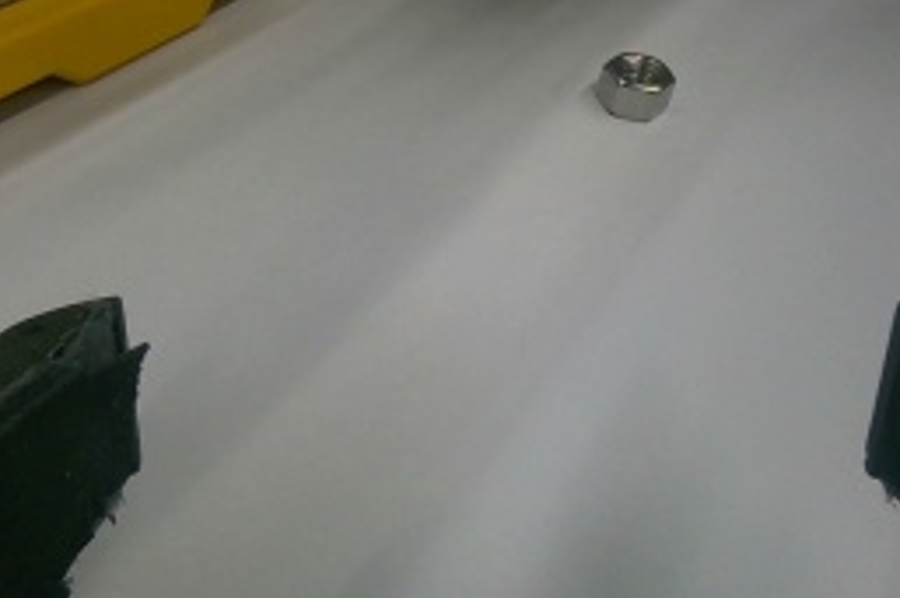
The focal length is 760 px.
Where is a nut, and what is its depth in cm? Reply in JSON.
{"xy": [639, 82], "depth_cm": 24.1}
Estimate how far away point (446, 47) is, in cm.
26.5
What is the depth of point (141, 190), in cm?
20.6
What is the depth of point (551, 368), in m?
0.178
